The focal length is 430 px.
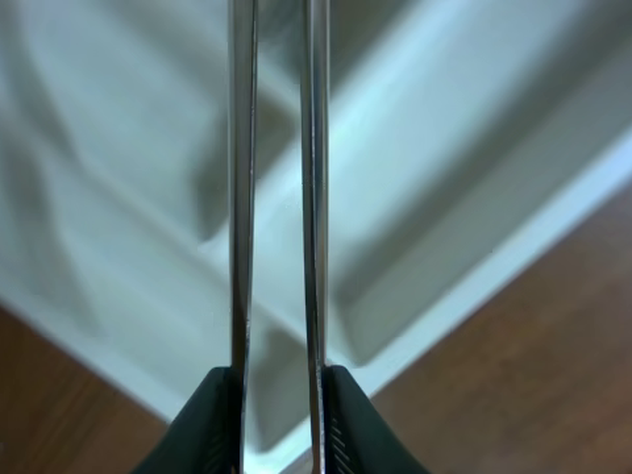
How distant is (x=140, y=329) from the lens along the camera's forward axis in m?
0.273

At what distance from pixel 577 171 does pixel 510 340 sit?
0.350 ft

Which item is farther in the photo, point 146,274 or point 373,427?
point 146,274

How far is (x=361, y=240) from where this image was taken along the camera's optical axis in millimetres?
250

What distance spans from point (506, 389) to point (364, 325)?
4.49 inches

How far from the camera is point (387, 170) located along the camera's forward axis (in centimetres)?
23.7

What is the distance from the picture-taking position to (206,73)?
0.724ft

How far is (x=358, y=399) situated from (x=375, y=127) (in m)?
0.177

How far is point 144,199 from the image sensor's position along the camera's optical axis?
0.798 feet

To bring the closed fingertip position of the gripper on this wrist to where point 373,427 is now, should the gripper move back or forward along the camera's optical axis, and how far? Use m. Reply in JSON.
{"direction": "back", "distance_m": 0.028}

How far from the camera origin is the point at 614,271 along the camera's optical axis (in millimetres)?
257

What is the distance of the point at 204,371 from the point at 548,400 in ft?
0.741

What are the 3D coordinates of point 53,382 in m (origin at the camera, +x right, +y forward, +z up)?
(-0.186, 0.287, -0.103)

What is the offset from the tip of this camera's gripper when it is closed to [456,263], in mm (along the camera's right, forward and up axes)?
(79, 128, 20)

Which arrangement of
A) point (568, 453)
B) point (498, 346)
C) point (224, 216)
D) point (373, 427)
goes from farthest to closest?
1. point (568, 453)
2. point (498, 346)
3. point (224, 216)
4. point (373, 427)

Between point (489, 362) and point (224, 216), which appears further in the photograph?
point (489, 362)

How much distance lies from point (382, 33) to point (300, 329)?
0.172 meters

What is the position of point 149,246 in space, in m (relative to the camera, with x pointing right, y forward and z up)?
(-0.102, 0.253, -0.006)

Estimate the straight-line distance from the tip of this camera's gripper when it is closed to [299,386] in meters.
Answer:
0.187

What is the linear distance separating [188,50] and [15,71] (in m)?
0.098

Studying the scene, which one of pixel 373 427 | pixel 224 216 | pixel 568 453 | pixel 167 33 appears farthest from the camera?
pixel 568 453

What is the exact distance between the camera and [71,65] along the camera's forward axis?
0.218 metres

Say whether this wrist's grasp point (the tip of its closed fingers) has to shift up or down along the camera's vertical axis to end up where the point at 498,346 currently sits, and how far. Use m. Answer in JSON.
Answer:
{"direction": "down", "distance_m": 0.035}

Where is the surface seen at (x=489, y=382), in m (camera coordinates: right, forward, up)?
(0.111, 0.283, -0.094)

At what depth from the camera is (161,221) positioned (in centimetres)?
24.8

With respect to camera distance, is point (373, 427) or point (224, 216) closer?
point (373, 427)

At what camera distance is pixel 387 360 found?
0.730 feet
